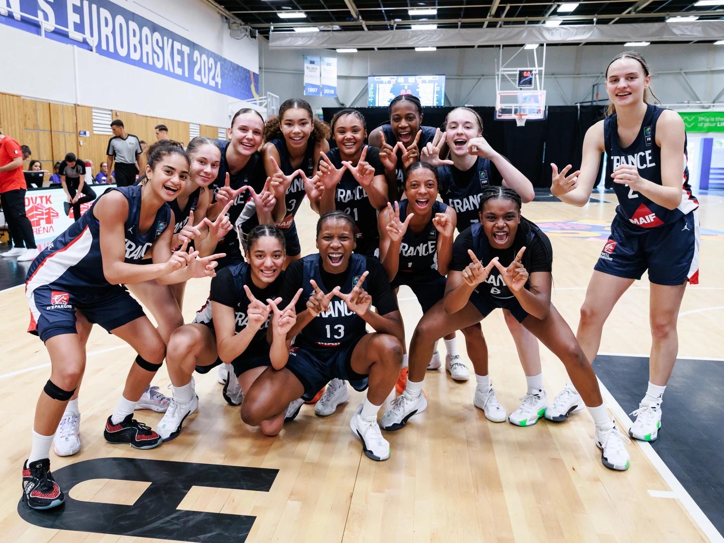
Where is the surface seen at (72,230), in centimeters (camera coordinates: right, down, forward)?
(-137, -19, 270)

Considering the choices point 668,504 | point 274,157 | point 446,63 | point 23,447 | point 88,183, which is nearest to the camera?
point 668,504

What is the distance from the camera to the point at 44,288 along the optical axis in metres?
2.65

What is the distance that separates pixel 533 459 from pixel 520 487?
0.28 m

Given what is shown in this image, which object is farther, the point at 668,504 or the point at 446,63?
the point at 446,63

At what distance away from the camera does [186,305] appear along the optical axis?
18.2ft

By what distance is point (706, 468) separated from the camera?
2.68 meters

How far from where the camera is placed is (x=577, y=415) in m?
3.30

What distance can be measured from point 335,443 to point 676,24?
18950mm

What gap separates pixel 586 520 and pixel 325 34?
18.1 metres

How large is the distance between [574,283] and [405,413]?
413 centimetres

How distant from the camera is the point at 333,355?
299cm

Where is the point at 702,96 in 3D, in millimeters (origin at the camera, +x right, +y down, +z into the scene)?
(13147, -6740, 22173)

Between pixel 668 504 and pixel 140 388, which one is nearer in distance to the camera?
pixel 668 504

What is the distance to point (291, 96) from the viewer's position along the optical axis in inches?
899

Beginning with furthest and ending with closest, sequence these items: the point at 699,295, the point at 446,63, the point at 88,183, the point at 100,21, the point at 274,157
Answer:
1. the point at 446,63
2. the point at 100,21
3. the point at 88,183
4. the point at 699,295
5. the point at 274,157

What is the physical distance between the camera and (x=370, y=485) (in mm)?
2547

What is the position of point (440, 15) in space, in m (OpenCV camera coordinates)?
(2.49, -8.12, 18.21)

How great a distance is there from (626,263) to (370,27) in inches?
729

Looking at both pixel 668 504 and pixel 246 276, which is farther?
pixel 246 276

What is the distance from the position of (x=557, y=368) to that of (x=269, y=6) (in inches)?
639

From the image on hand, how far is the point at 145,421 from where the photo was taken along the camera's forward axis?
3.18m

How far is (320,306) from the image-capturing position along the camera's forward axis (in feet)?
9.01
